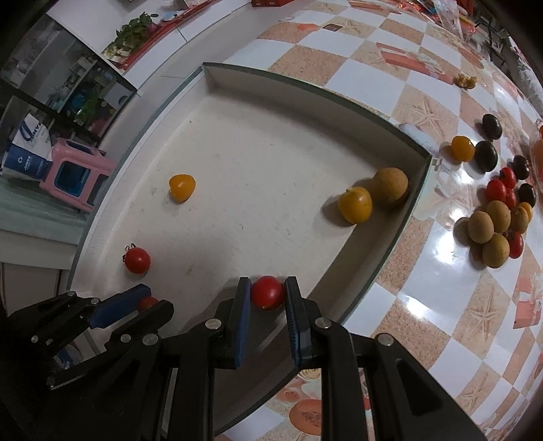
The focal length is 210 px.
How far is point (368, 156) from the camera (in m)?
0.131
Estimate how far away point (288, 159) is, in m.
0.144
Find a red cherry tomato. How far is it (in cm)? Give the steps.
Location: (266, 291)
Edges: (267, 275), (267, 309)
Span in pixels = 309 − 275 = 34 px
Actual span ≈ 1.9 cm
Depth = focal length × actual span ÷ span in pixels = 210 × 1.9 ÷ 34 = 11.7 cm
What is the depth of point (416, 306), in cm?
11.0
